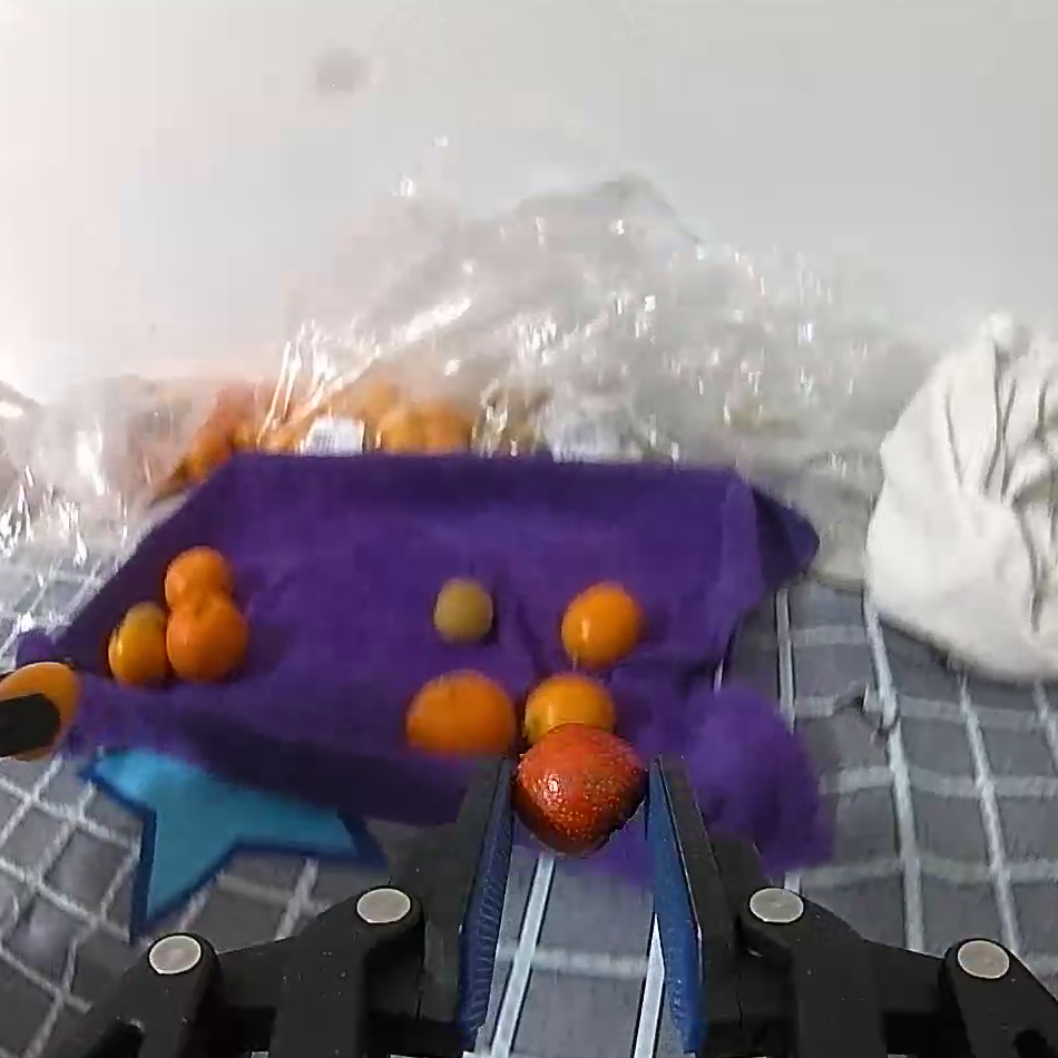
(1) Suppose both were swapped for identical balls at the same spots. Which ball would appear tinier, the orange fruit at 463,715 or the red fruit at 580,780?
Solution: the orange fruit
(2) If someone accidentally deleted half the image and the part of the white towel at 989,554 vanished, which half went, left or right?
Solution: right
